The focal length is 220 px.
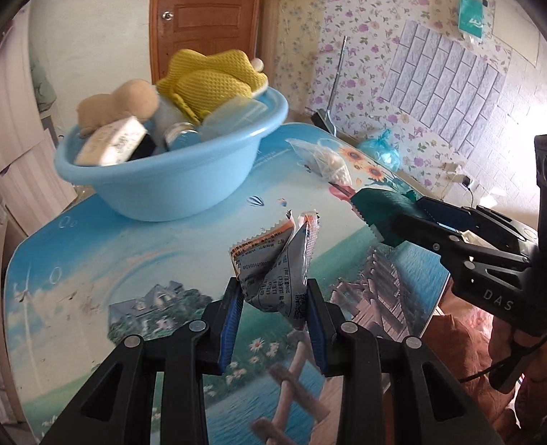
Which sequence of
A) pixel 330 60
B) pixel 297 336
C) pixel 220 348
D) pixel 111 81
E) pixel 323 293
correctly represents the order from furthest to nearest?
1. pixel 330 60
2. pixel 111 81
3. pixel 323 293
4. pixel 297 336
5. pixel 220 348

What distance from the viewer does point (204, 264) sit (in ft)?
0.583

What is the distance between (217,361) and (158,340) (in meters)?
0.027

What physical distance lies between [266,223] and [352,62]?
1.448 m

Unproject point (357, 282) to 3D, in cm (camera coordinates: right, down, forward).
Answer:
(7.3, 5.2, 17.9)

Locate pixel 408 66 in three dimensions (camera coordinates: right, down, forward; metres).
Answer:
(0.770, -0.895, 0.854)

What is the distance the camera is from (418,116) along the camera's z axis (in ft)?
3.222

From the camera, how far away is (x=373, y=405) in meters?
0.039

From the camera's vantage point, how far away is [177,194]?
0.526ft

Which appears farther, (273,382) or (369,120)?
(369,120)

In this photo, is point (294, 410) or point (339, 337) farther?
point (294, 410)

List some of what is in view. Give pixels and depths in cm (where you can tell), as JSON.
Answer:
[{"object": "beige plush toy", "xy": [126, 100], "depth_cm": 12.7}, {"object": "light blue plastic basin", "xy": [169, 180], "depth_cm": 14.1}, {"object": "crumpled silver sachet", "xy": [277, 263], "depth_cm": 11.2}, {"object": "yellow mesh cloth", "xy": [212, 79]}, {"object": "clear bottle", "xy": [180, 133]}]

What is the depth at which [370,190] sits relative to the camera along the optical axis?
0.507 feet

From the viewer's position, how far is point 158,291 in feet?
0.510

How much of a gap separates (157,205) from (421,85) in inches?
54.93

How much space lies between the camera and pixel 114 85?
3.099 ft

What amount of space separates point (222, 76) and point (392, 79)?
1.325 metres

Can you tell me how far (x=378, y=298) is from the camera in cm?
16.9
